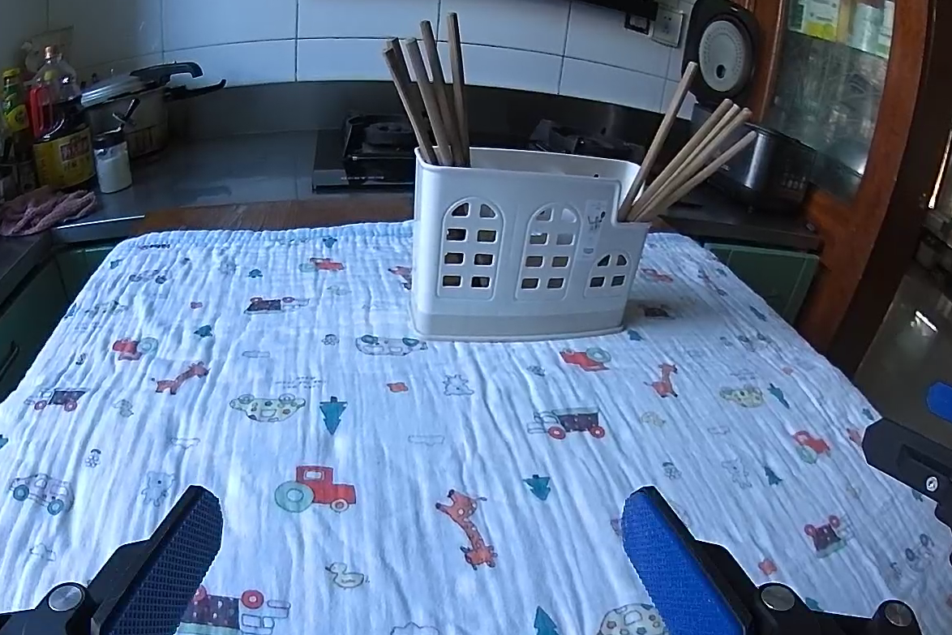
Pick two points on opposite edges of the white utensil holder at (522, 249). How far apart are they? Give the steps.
True size ≈ 15.4 cm
Opposite edges: (527, 339), (534, 152)
Size in pixels = sqrt((534 - 527)^2 + (339 - 152)^2) = 187 px
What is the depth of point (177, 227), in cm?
56.9
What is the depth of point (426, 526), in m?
0.257
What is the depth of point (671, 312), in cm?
46.5
